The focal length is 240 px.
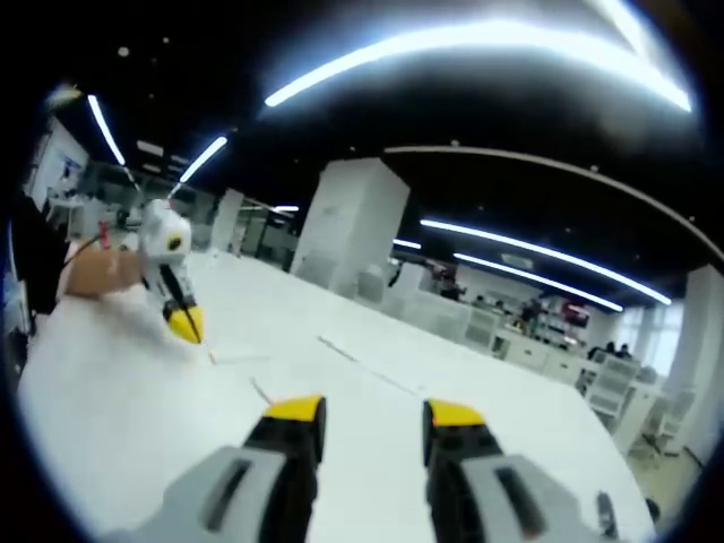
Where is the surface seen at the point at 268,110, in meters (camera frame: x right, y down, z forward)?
(-1.350, -2.310, 2.284)

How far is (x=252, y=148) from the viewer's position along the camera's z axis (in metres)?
3.255

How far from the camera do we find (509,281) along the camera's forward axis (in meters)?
3.998

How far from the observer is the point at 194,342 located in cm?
22.5

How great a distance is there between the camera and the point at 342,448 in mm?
201

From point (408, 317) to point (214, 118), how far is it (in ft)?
13.011

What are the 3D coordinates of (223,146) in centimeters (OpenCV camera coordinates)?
(-269.7, -253.7, 316.5)

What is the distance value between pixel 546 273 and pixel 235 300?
4951mm

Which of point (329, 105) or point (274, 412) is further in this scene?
point (329, 105)

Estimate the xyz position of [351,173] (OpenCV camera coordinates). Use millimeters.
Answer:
(-290, -1649, 3235)

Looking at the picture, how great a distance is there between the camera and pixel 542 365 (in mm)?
1512

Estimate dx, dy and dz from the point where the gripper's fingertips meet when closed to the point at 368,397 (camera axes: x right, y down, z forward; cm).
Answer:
(-1.5, 10.9, 19.1)

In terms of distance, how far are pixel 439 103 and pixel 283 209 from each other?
3732 millimetres

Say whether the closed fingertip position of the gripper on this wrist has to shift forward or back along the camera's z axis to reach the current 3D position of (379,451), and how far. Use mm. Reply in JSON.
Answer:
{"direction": "forward", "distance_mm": 81}

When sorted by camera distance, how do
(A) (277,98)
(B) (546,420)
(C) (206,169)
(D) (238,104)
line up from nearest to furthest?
(B) (546,420), (A) (277,98), (D) (238,104), (C) (206,169)

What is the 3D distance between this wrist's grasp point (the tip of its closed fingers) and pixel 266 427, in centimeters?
7.7

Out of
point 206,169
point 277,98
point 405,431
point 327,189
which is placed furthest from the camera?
point 206,169

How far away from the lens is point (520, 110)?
4.664ft

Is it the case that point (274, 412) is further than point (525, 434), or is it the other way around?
point (525, 434)

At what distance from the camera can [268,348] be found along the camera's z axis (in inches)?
14.55

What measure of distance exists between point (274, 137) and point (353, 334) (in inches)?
142.93

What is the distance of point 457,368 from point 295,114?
326.2cm

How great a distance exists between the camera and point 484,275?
4183 millimetres

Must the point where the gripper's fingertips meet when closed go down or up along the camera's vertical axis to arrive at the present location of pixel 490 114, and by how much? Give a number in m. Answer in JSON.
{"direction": "up", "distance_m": 1.742}

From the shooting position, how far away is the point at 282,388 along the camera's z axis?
273 mm

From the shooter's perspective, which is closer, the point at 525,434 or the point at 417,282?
the point at 525,434

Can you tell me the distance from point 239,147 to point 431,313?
4.242 meters
